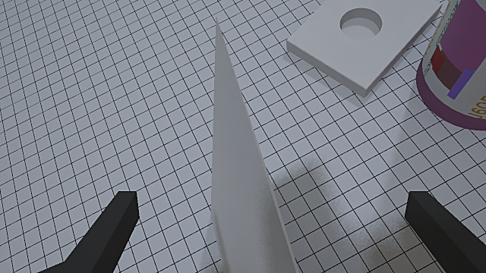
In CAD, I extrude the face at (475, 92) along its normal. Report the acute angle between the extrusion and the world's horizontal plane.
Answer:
0°
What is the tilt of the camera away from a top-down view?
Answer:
26°
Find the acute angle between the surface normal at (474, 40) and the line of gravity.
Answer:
90°
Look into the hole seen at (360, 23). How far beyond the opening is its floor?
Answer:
10 mm
